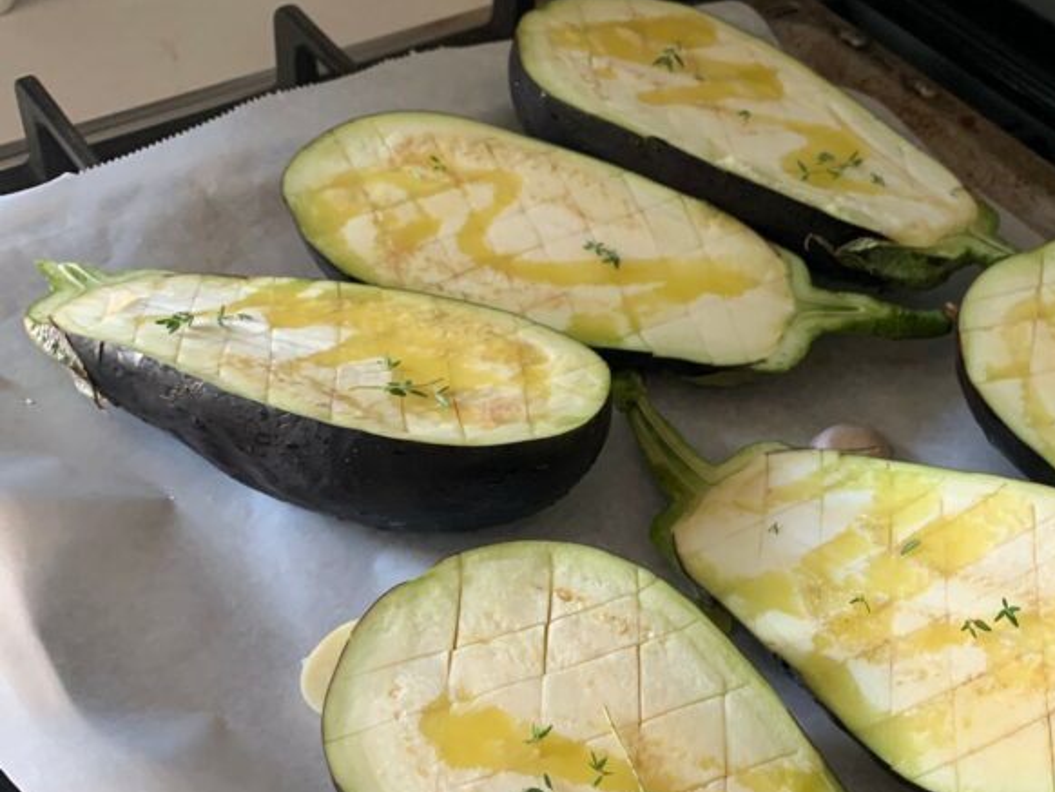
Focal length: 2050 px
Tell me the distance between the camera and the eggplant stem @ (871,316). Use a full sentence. The camera sees the eggplant stem @ (871,316) at a depth of 626 mm.
